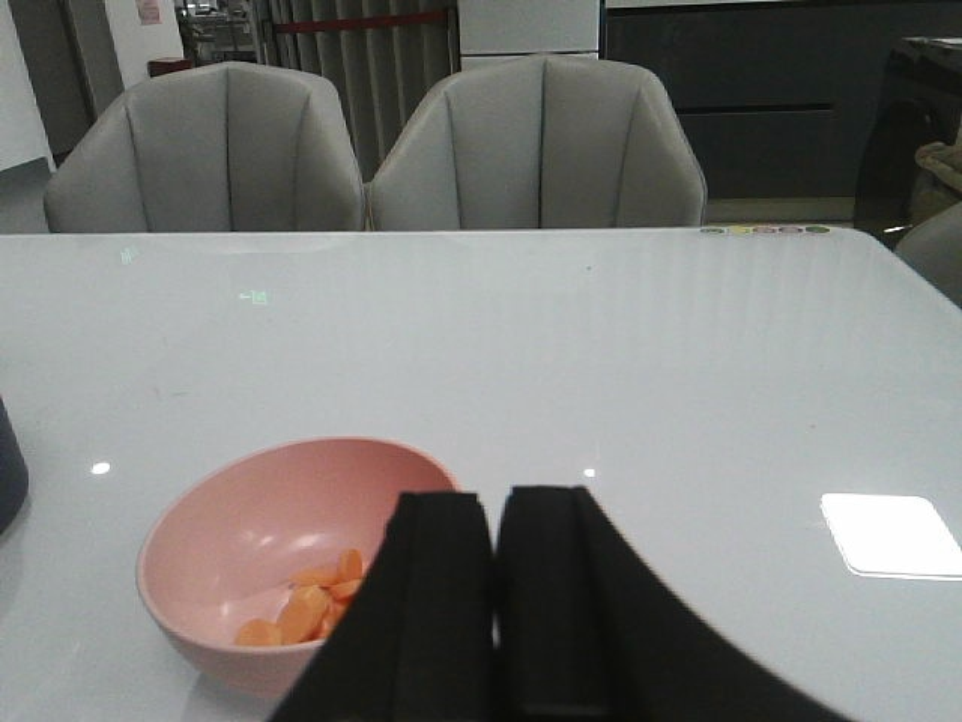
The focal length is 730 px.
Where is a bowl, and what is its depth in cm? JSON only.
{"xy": [281, 510], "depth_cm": 37.8}
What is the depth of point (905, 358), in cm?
55.1
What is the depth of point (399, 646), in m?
0.078
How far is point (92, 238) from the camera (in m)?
0.915
